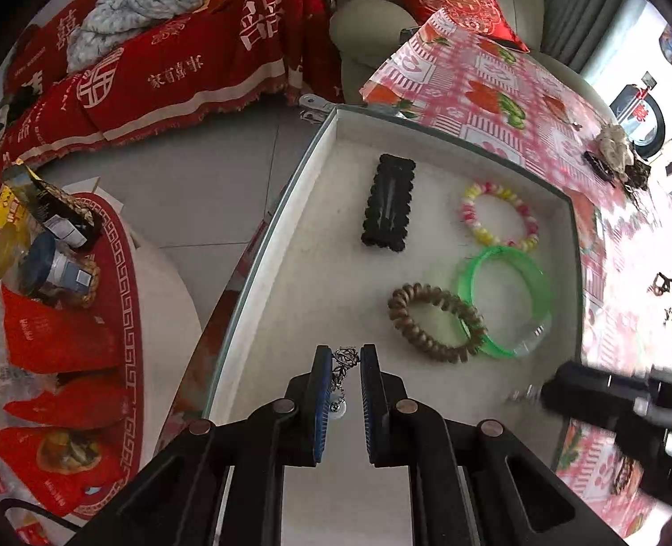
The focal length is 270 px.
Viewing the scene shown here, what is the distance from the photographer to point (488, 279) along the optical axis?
16.8cm

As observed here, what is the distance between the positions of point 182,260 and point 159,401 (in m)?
0.508

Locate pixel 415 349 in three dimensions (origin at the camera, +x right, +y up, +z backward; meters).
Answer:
(0.046, -0.045, -0.152)

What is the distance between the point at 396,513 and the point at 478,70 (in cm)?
50.8

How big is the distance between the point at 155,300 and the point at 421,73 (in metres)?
0.533

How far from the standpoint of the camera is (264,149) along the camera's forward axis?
2.858 feet

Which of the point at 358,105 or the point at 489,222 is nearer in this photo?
the point at 489,222

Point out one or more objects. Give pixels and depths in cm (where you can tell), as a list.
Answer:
- grey tiled floor [166, 201]: 81.0 cm
- green bangle [506, 301]
- white tray [299, 228]: 17.7 cm
- pastel bead bracelet [500, 217]
- brown coil hair tie [435, 322]
- red-draped sofa [188, 68]

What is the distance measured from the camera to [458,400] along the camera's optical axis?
142mm

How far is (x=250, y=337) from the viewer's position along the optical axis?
15.2 cm

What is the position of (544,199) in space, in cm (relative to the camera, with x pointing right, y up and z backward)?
(17.5, 6.4, -17.7)

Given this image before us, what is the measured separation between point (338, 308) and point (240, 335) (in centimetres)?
5.8

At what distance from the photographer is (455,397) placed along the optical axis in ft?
0.469

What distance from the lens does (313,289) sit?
164 millimetres

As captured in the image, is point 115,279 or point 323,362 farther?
point 115,279

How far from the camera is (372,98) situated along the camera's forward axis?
0.229 metres

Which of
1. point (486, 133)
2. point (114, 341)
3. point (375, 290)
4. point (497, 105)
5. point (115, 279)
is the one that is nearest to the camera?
point (375, 290)

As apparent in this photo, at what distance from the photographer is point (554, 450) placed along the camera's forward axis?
10.6cm
